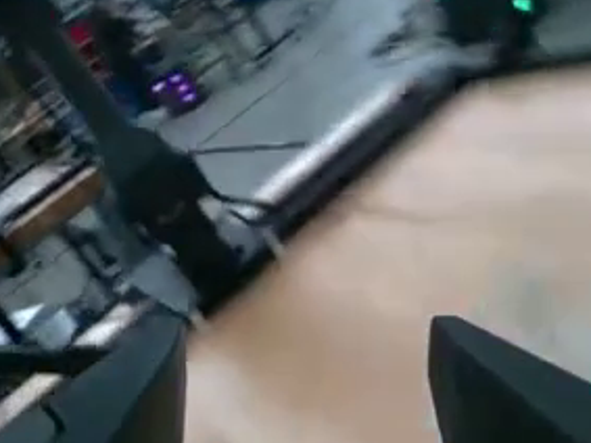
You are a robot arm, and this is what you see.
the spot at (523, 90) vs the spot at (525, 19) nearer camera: the spot at (523, 90)
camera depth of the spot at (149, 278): 0.75 m
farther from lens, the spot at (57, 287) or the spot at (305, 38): the spot at (305, 38)
